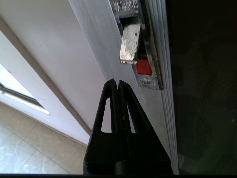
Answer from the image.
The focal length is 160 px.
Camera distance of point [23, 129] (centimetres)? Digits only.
213.0
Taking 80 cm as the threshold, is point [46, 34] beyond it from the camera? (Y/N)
N.
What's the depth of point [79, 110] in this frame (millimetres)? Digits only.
1053
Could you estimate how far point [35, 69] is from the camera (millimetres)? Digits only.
814
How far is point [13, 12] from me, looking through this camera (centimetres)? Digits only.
56.8
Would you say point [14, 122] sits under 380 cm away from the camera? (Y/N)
Y.
